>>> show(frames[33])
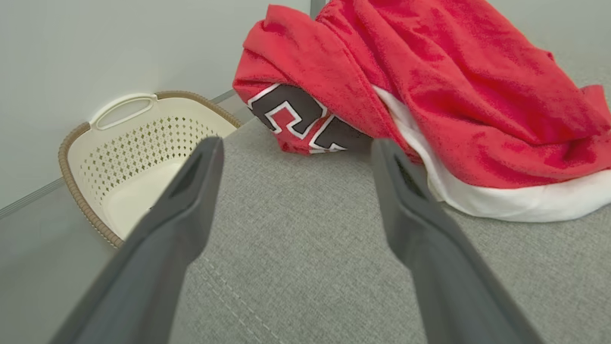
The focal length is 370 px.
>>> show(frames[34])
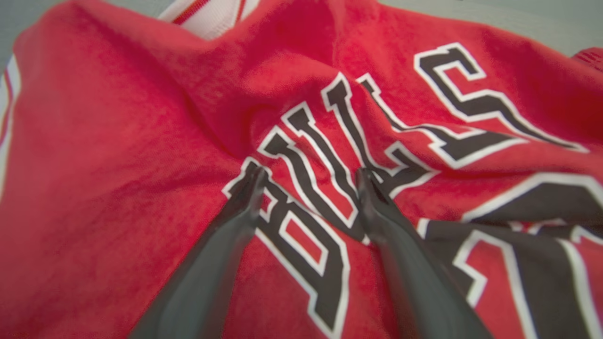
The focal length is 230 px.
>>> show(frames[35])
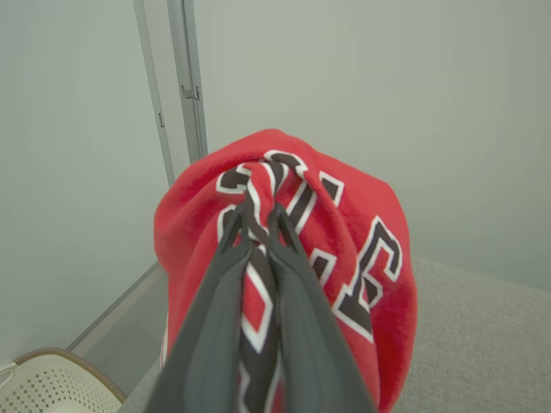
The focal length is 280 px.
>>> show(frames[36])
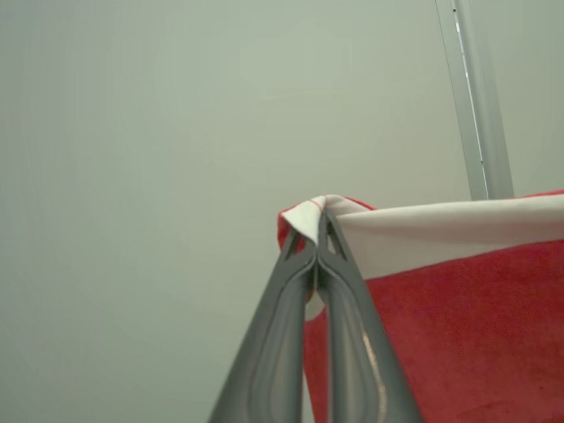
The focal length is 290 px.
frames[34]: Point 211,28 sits 0.13 meters from the camera.
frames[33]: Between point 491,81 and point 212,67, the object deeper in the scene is point 212,67.
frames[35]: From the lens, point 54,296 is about 0.49 meters away.
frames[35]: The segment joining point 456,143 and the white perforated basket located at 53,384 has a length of 0.88 meters.
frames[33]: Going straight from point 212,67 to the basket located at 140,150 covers 0.21 meters.
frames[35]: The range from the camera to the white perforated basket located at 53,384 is 0.47 meters.
